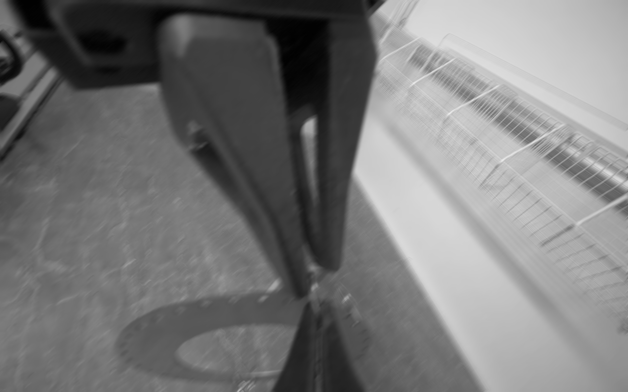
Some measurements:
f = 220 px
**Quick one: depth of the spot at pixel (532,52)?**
421 millimeters

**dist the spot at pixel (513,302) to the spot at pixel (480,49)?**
500 millimeters

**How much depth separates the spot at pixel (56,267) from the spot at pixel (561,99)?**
134 millimeters

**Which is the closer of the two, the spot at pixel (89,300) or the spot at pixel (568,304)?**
the spot at pixel (89,300)

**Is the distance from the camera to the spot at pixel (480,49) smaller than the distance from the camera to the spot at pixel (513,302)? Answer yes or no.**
no

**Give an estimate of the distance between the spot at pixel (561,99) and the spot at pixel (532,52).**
107 millimeters

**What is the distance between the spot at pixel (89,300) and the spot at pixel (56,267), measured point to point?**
54 millimeters

